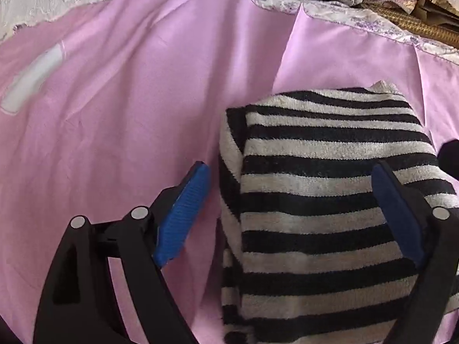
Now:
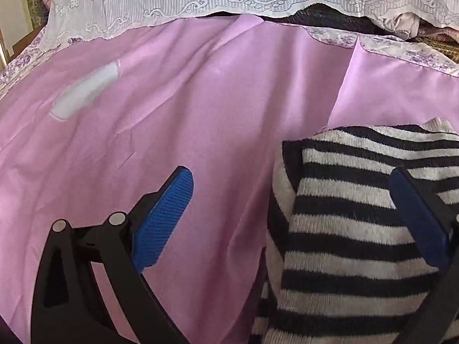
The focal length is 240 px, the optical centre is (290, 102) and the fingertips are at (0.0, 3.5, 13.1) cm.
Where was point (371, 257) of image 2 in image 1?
[326, 210]
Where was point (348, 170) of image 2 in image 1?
[292, 129]
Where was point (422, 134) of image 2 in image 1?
[367, 95]
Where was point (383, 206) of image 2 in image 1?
[334, 158]
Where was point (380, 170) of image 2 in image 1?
[326, 125]
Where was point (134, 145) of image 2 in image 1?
[83, 129]
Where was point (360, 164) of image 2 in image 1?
[303, 123]
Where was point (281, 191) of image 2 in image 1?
[229, 155]
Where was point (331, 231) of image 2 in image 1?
[281, 189]
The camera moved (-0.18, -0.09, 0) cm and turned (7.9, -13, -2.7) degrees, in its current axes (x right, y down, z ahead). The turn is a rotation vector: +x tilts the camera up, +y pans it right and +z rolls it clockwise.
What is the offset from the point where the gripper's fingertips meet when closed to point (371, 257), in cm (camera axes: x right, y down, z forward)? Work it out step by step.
In image 1: (326, 210)
Lens distortion: too large to triangulate
Estimated depth: about 12.5 cm
Right of the camera: about 5.3 cm
Down from the camera: about 10.1 cm
From the fingertips = (right, down, depth) - fingertips = (5.3, 10.1, 12.5) - (0.0, 3.5, 13.1) = (5.3, 6.6, -0.6) cm
Between the fingers? no
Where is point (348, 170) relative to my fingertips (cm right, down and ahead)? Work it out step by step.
In image 1: (292, 129)
Lens distortion: small
Corrected for the turn = (292, 129) rotated by (-7.9, 13, 2.7) degrees = (346, 166)
Disparity in y = 166 - 170 = -4 px, too small to triangulate
Estimated depth: about 17.3 cm
Right of the camera: about 4.4 cm
Down from the camera: about 5.2 cm
From the fingertips = (right, down, depth) - fingertips = (4.4, 5.2, 17.3) - (0.0, 3.5, 13.1) = (4.4, 1.7, 4.2) cm
Between the fingers? no
